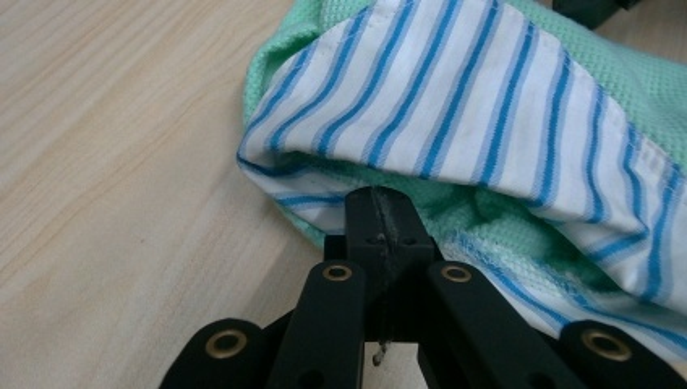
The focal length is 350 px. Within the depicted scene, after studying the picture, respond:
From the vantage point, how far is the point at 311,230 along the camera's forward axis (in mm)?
106

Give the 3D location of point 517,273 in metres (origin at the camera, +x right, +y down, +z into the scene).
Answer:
(0.046, 0.021, 0.092)

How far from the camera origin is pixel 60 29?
145 millimetres

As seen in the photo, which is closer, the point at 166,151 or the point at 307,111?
the point at 307,111

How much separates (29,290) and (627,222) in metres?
0.170

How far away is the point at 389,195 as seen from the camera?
9.6 centimetres

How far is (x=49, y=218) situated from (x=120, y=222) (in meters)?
0.023

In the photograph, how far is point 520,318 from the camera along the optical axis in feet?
0.187

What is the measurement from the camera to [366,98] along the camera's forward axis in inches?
3.69

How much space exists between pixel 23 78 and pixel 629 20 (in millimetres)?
272

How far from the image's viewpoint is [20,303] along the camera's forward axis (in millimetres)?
106

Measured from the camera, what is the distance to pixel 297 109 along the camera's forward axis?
9.5cm

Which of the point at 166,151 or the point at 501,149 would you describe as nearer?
the point at 501,149

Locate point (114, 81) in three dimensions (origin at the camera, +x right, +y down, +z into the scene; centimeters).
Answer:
(-9.0, -4.4, 13.7)

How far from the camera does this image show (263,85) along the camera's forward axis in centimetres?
11.1

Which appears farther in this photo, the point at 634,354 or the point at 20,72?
the point at 20,72

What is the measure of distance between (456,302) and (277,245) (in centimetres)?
7.0

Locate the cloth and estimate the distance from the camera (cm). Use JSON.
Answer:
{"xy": [486, 104], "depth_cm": 10.3}
